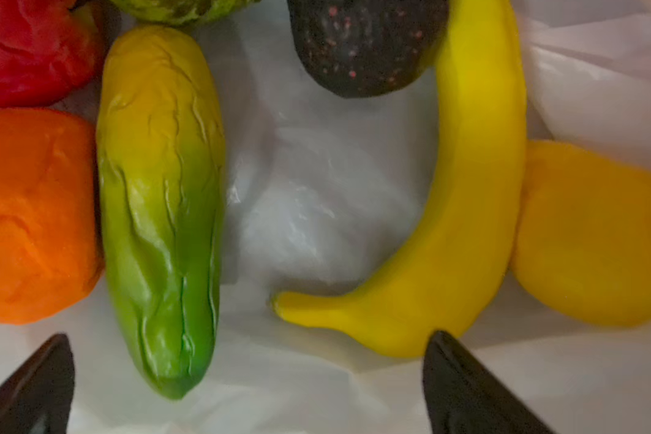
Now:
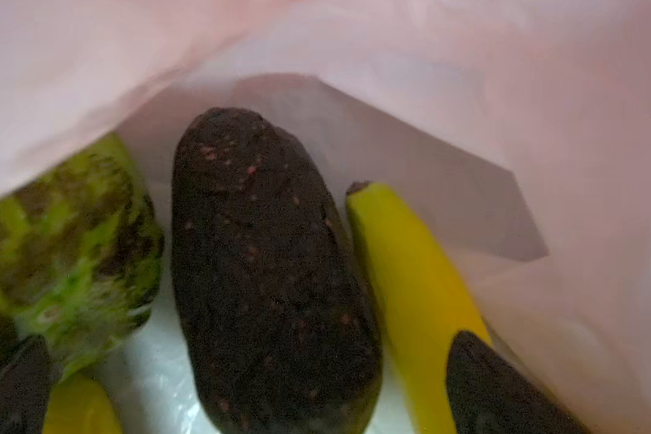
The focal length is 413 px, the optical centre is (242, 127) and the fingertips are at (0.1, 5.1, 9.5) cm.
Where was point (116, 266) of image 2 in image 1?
out of view
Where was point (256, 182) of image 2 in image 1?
out of view
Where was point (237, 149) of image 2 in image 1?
out of view
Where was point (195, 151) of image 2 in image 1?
out of view
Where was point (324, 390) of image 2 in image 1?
[409, 15]
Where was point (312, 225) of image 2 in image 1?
out of view
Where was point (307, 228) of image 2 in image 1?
out of view
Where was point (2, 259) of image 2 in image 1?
out of view
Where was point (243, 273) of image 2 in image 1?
out of view
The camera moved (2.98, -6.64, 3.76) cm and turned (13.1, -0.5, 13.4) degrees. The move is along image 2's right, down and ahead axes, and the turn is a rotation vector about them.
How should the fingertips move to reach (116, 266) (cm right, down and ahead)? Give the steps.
Same point in image 1: out of view, so can't triangulate
Depth ≈ 10.9 cm
Right of the camera ≈ -3.3 cm
Down from the camera ≈ 3.4 cm
Offset = (right, down, depth) - fingertips = (-3.3, 3.4, 10.9) - (0.1, 5.1, 9.5) = (-3.4, -1.7, 1.4) cm
Is that point where the fingertips would close? no
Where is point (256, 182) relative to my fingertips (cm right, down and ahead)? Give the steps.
Same point in image 1: out of view, so can't triangulate
Depth ≈ 10.7 cm
Right of the camera = (x - centre x) × depth / focal length = (256 - 242) × 10.7 / 413 = 0.4 cm
Down from the camera = (y - centre y) × depth / focal length = (182 - 127) × 10.7 / 413 = 1.4 cm
Offset = (right, down, depth) - fingertips = (0.4, 1.4, 10.7) - (0.1, 5.1, 9.5) = (0.3, -3.7, 1.2) cm
Is that point where the fingertips would close? no
